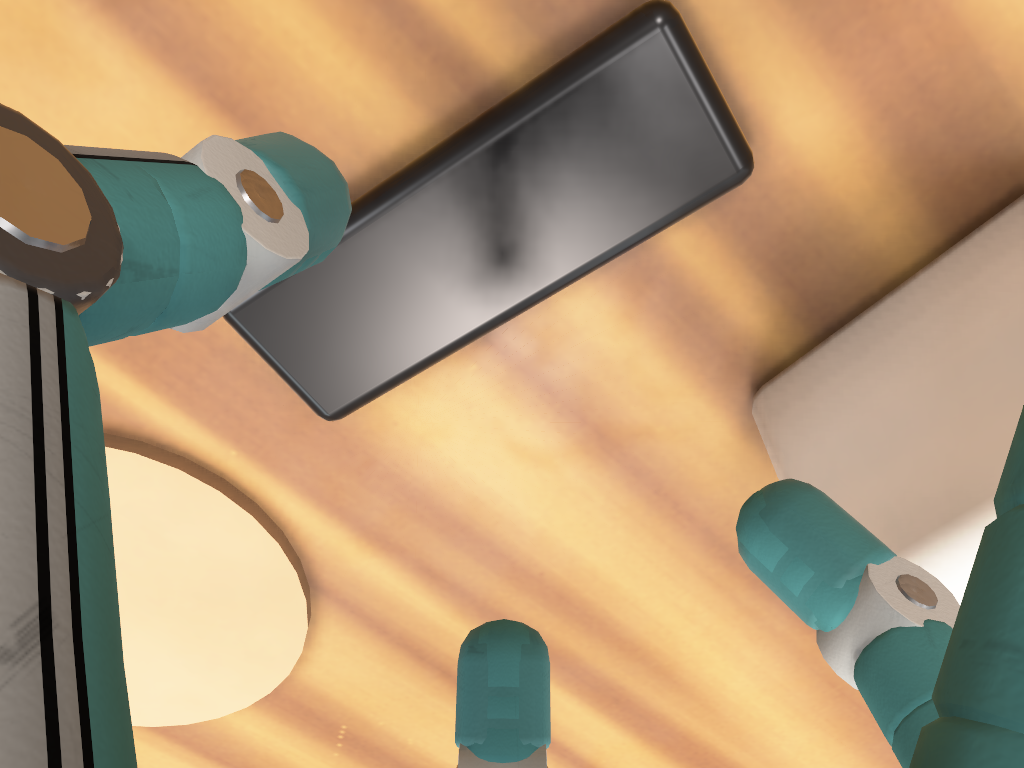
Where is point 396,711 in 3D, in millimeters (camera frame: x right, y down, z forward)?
(-46, 130, 340)

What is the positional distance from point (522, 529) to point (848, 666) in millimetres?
160

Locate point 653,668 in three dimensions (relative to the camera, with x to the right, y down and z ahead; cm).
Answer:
(5.4, 10.8, 32.5)

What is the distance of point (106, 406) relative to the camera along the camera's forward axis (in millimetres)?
260

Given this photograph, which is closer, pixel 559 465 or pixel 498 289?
pixel 498 289

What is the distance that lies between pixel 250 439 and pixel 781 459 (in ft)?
0.516

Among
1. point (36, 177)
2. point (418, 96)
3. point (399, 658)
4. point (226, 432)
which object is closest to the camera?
point (36, 177)

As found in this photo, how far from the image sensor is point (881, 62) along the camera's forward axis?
0.672 ft

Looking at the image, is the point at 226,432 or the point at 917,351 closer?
the point at 917,351

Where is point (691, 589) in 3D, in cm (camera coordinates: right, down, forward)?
(6.3, 7.2, 30.2)

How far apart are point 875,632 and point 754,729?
24.2 centimetres

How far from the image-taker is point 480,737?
157 millimetres

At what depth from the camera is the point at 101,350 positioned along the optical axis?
24.9 centimetres

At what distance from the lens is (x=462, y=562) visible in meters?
0.295

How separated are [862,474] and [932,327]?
0.043m

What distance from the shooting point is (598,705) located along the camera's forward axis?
13.28 inches

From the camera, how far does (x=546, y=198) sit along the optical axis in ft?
0.692

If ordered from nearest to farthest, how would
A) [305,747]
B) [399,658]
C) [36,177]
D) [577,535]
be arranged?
[36,177] < [577,535] < [399,658] < [305,747]

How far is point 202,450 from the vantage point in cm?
26.9

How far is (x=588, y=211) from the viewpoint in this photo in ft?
0.698

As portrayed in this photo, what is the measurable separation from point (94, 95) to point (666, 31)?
0.452 feet

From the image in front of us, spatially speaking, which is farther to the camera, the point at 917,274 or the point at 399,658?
the point at 399,658

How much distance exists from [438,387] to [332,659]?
0.131m
